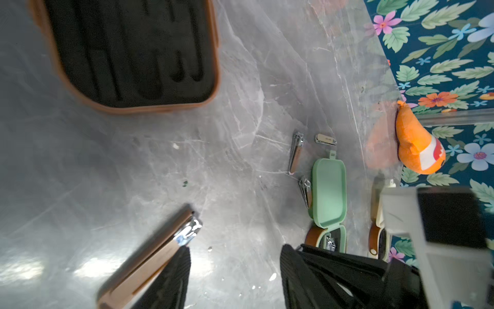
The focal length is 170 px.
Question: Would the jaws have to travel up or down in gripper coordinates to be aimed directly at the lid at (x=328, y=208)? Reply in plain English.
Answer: In gripper coordinates, the vertical direction toward the lid at (x=328, y=208) is down.

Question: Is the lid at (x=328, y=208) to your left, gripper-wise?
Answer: no

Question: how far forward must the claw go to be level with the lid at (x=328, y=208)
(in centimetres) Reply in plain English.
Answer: For the fingertips to be even with the lid at (x=328, y=208), the arm must advance 17.9 cm.

